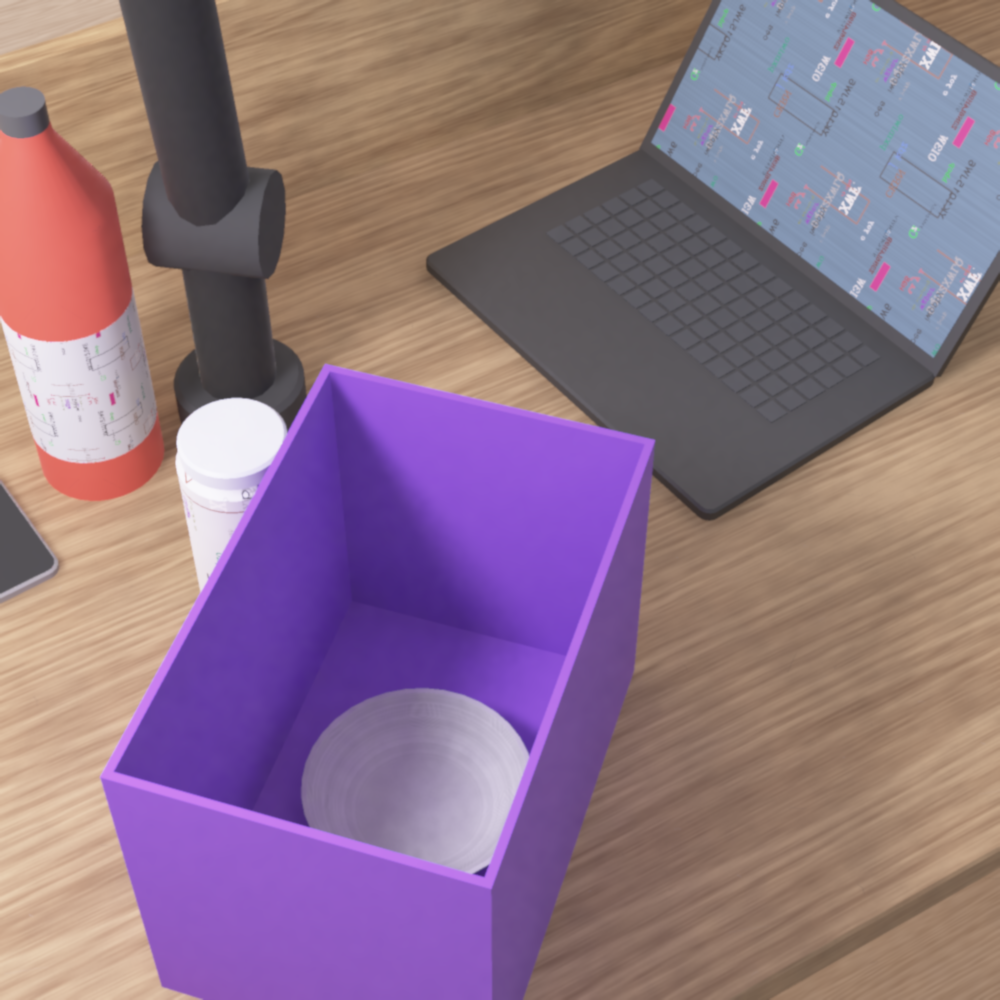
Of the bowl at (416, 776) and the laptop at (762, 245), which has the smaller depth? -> The bowl.
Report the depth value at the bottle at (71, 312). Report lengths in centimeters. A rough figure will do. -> 119 centimeters.
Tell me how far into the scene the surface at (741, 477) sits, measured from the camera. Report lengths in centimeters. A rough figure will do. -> 132 centimeters.
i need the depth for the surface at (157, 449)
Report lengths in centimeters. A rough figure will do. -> 133 centimeters.
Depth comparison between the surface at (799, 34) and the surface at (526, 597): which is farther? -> The surface at (799, 34).
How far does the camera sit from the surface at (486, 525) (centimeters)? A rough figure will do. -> 115 centimeters.
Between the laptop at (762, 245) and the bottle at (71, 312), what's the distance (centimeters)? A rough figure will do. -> 57 centimeters.
